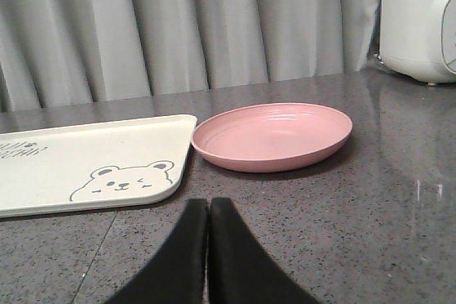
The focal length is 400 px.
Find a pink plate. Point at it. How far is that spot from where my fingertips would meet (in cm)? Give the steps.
Where the fingertips would meet: at (209, 228), depth ≈ 12.0 cm
Pink plate: at (272, 137), depth ≈ 53.4 cm
Forward = object depth − fingertip depth = 53.4 − 12.0 = 41.4 cm
Right of the fingertips ≈ 8.3 cm
Down from the fingertips ≈ -1.6 cm
Distance = √(forward² + right² + down²) = √(41.4² + 8.3² + (-1.6)²) = 42.3 cm
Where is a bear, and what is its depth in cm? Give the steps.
Position in the image: (112, 181)
Edge pixels: (83, 185), (168, 176)
Size in pixels = √((168 − 83)² + (185 − 176)²) = 85 px
Physical size ≈ 10.0 cm
Distance = focal length × physical size ÷ size in pixels = 400 × 10.0 ÷ 85 = 47.1 cm
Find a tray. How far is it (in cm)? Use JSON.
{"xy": [121, 163], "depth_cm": 52.1}
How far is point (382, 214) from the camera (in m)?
0.349
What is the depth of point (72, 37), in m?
0.849
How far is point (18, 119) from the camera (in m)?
0.837
